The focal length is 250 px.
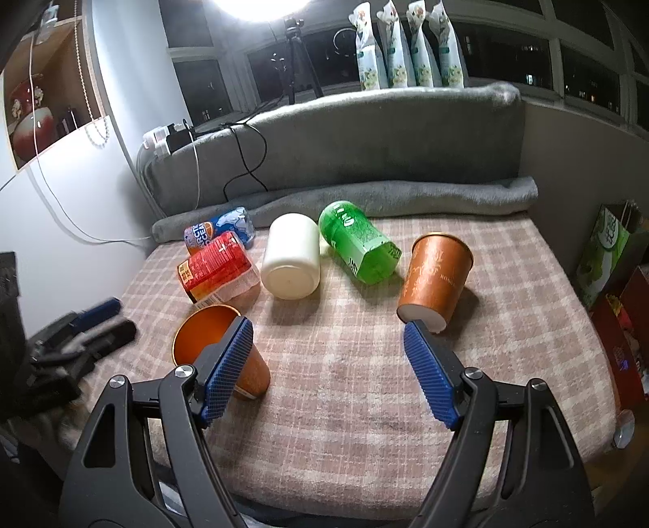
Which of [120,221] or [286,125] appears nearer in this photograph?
[286,125]

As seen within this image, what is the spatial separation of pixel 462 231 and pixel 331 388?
285 mm

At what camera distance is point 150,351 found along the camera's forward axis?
283 millimetres

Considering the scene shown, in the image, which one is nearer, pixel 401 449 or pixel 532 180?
pixel 401 449

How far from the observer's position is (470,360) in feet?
0.631

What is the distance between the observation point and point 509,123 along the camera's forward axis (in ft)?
0.939

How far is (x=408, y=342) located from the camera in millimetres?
110

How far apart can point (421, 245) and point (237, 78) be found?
1193 mm

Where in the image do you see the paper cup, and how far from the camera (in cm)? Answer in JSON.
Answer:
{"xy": [436, 282], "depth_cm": 21.1}

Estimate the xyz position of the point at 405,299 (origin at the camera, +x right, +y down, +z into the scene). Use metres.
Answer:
(0.073, 0.039, 0.219)

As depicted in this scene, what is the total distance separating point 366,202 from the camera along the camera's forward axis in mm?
400

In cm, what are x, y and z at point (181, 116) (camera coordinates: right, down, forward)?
(-49.0, -47.7, 64.5)

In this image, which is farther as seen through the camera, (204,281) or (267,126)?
(267,126)

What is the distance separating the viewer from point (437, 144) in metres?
0.351

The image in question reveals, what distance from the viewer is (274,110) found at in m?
0.406

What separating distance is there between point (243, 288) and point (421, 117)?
1.213ft

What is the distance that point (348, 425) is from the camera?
18.0cm

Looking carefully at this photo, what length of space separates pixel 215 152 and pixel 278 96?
0.842 m
